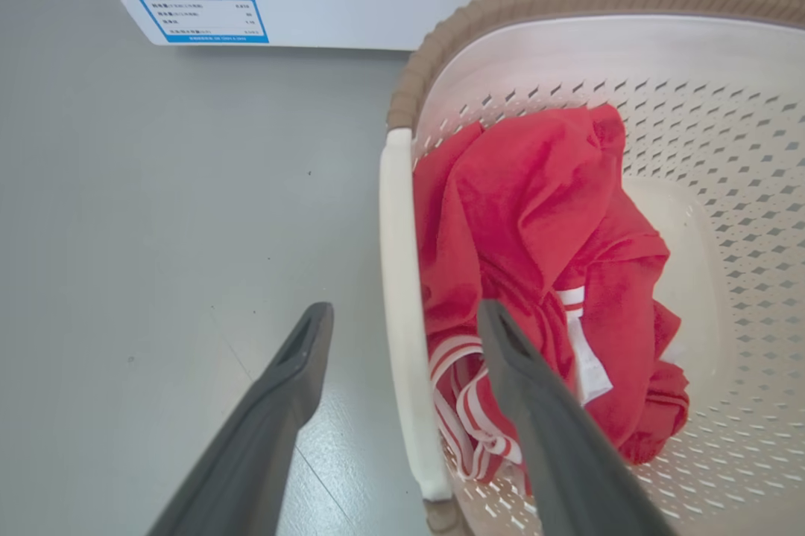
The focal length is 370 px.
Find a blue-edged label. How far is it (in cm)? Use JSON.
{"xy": [195, 21], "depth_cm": 20.8}
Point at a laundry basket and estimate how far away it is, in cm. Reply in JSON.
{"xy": [745, 83], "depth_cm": 18.2}
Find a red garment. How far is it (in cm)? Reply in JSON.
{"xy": [537, 237], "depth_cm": 16.4}
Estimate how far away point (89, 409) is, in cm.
23.3
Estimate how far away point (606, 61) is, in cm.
16.6
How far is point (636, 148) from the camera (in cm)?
23.2
